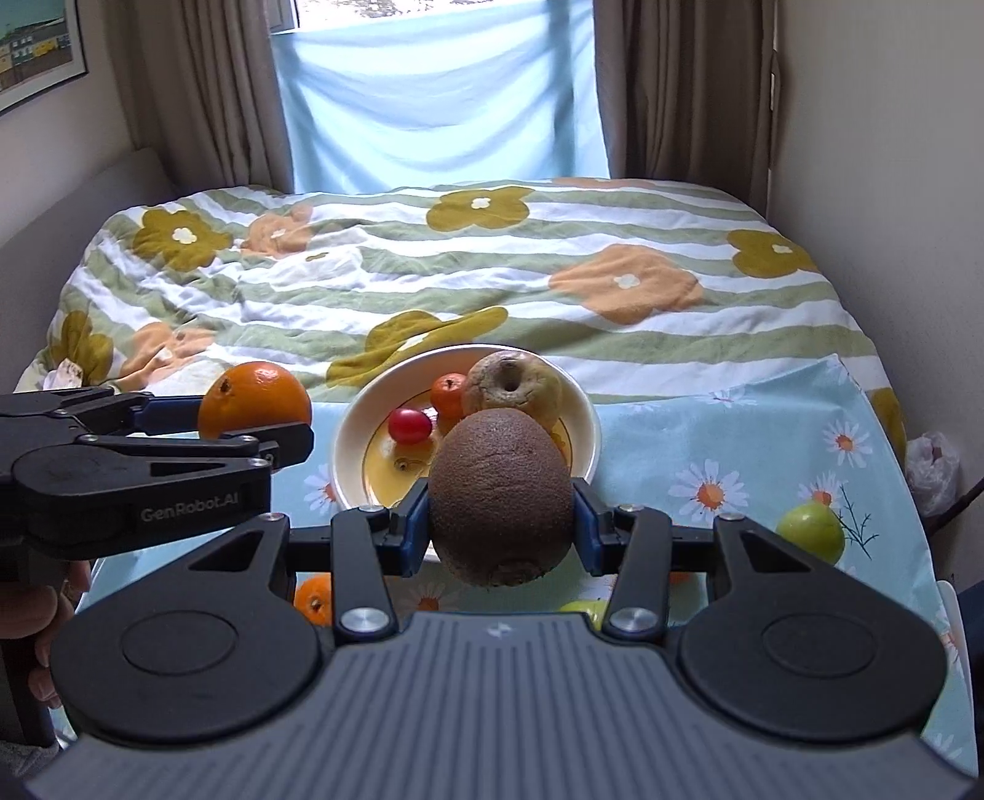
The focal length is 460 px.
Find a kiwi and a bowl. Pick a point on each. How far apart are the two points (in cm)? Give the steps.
Kiwi: pixel (500, 493), depth ≈ 11.5 cm
Bowl: pixel (408, 379), depth ≈ 39.1 cm
Difference across the image ≈ 8.3 cm
Depth difference = 39.1 - 11.5 = 27.6 cm
Straight-line distance = √(difference across the image² + depth difference²) = √(8.3² + 27.6²) = 28.8 cm
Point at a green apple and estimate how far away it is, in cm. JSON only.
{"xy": [811, 526], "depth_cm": 22.9}
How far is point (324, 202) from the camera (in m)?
1.19
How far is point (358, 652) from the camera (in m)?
0.05
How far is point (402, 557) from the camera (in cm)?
9.3
